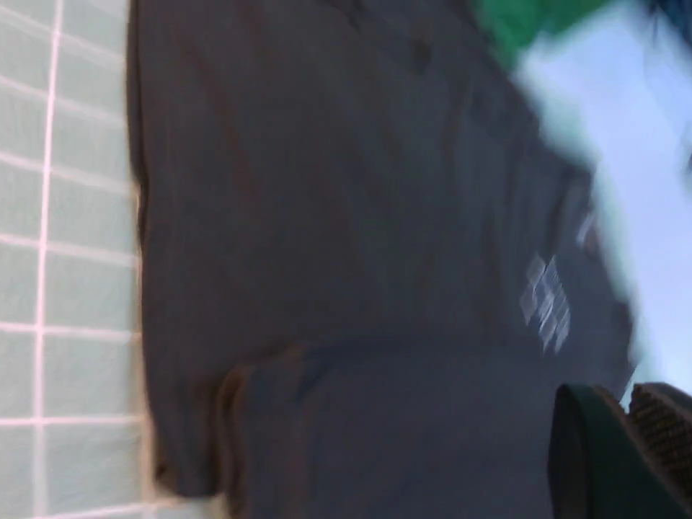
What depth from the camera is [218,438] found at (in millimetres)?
333

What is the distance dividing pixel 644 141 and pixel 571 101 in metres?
0.199

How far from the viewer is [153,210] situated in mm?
348

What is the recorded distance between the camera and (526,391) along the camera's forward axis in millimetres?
559

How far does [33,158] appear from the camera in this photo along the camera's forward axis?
0.315 metres

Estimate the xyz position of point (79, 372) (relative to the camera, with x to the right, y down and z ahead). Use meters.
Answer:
(-0.119, 0.051, 0.297)

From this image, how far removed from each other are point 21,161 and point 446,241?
338 mm

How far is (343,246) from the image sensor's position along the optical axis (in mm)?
451

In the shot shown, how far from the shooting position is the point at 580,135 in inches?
36.27

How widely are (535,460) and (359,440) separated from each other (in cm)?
20.4

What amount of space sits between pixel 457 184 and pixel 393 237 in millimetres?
130

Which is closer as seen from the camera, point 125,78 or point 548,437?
point 125,78

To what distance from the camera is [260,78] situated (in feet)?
1.468

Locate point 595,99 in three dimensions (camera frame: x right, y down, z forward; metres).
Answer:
(0.399, -0.256, 1.038)

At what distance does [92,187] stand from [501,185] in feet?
1.432

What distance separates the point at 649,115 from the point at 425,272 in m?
0.832

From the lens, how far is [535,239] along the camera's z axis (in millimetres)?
674

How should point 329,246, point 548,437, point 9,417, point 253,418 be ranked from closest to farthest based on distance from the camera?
point 9,417, point 253,418, point 329,246, point 548,437

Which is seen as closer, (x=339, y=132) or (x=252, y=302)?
(x=252, y=302)

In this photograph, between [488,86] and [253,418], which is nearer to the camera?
[253,418]

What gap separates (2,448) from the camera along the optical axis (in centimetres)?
26.6

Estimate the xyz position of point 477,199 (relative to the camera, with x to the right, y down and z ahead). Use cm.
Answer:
(12.5, -5.7, 61.6)

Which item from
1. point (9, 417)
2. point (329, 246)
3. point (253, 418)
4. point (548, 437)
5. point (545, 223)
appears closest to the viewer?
point (9, 417)
